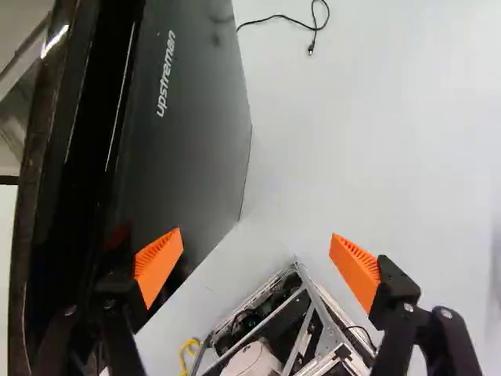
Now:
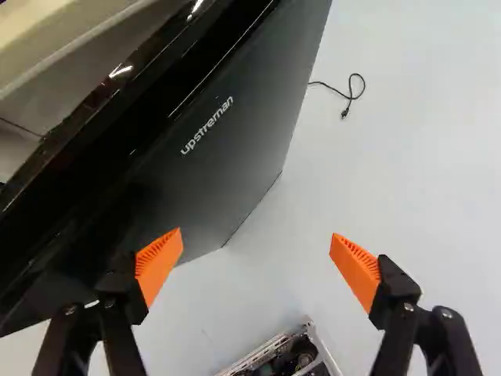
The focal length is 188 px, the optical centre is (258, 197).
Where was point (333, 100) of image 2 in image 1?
[296, 34]
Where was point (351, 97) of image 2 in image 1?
[315, 28]
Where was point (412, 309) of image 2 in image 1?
on the gripper
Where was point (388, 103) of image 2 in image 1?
[356, 29]
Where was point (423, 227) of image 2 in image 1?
[399, 158]
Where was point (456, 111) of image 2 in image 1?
[429, 28]
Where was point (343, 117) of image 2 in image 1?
[310, 53]
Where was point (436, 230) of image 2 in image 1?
[412, 159]
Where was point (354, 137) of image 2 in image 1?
[323, 74]
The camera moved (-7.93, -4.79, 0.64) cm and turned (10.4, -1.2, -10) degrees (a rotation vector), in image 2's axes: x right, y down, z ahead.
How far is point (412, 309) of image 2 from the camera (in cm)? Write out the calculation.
Match in image 1: it moves with the camera, so can't triangulate
Depth ~ 10.5 cm
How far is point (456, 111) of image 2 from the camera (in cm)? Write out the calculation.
Match in image 1: (429, 28)
Lens distortion: too large to triangulate
Depth ~ 97.8 cm
